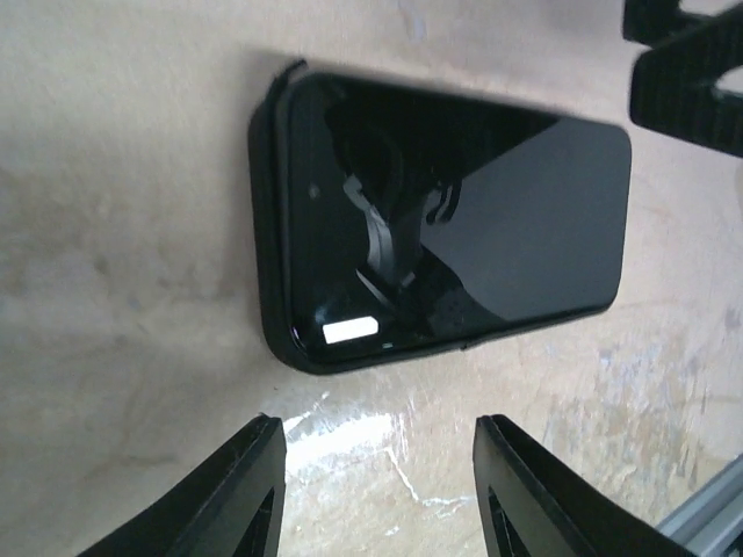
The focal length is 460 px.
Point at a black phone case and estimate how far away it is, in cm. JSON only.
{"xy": [265, 232], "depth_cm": 11.0}
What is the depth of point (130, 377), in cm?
10.2
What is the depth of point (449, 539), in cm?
15.4
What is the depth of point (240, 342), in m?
0.115
